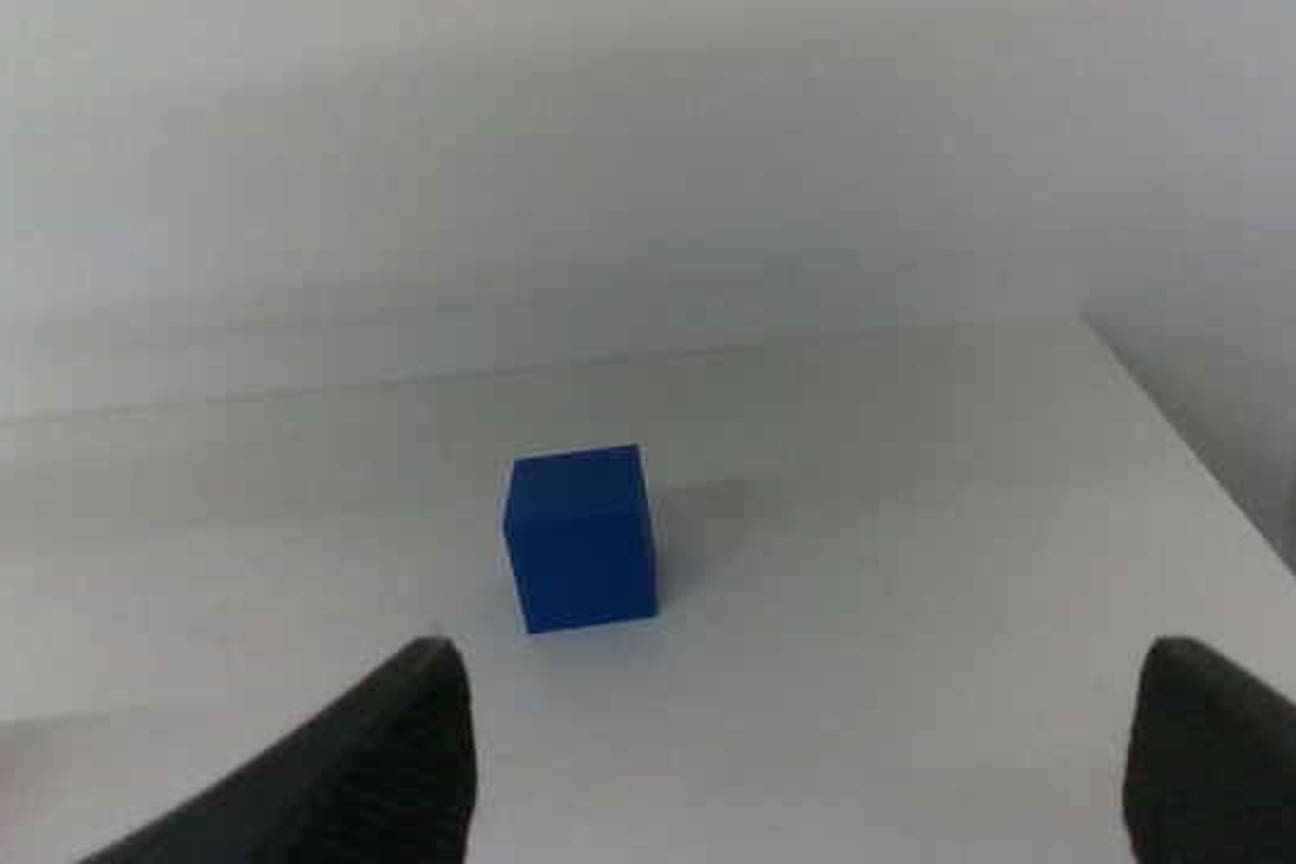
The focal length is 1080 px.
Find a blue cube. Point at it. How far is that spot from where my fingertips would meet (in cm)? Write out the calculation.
Where the fingertips would meet: pixel (795, 730), depth ~ 11.9 cm
Blue cube: pixel (577, 512), depth ~ 39.4 cm
Forward = object depth - fingertip depth = 39.4 - 11.9 = 27.5 cm
Right of the fingertips ~ -6.2 cm
Down from the fingertips ~ -0.5 cm
Total distance = sqrt(forward**2 + right**2 + down**2) = sqrt(27.5**2 + (-6.2)**2 + (-0.5)**2) = 28.2 cm
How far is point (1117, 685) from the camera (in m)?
0.366
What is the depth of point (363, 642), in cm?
42.2
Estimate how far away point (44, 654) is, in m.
0.432
